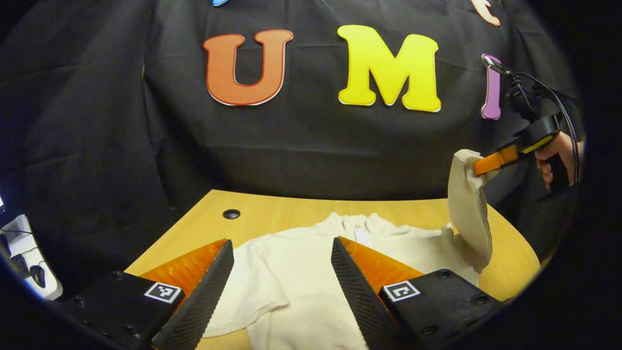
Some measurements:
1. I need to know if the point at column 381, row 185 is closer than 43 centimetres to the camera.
no
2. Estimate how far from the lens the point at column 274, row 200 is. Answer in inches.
26.1 inches
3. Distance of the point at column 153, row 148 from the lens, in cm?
60.9 centimetres
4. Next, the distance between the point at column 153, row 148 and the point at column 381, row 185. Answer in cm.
85.0 centimetres
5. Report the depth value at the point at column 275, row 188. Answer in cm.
71.4 centimetres
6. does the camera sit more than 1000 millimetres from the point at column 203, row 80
no
